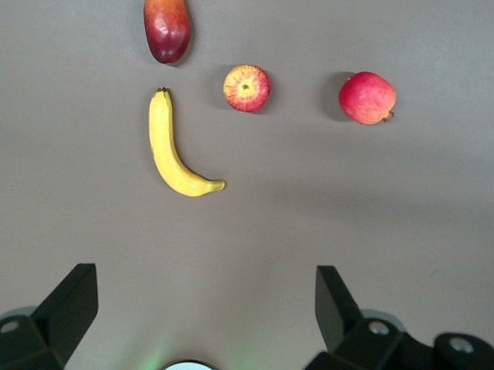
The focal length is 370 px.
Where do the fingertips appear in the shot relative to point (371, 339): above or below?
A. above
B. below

A.

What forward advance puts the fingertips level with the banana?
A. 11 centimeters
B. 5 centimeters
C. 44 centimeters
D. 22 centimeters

C.

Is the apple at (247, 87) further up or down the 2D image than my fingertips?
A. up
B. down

A.

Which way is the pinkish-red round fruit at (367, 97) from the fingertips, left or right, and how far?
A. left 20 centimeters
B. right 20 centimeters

B.

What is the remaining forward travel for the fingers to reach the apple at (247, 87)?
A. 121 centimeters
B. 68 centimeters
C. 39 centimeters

C.

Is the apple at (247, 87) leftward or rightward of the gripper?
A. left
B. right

B.

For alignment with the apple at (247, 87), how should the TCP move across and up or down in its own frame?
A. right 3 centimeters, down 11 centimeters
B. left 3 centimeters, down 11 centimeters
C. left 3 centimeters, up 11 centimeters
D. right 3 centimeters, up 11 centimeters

D.

